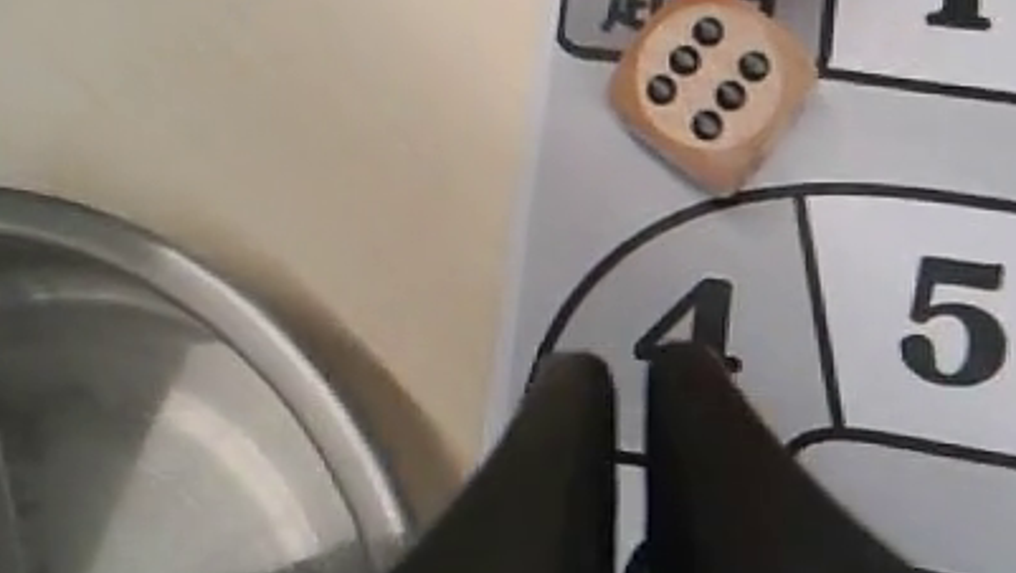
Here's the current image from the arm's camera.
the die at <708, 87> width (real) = 2.9 cm
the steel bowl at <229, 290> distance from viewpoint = 20.5 cm
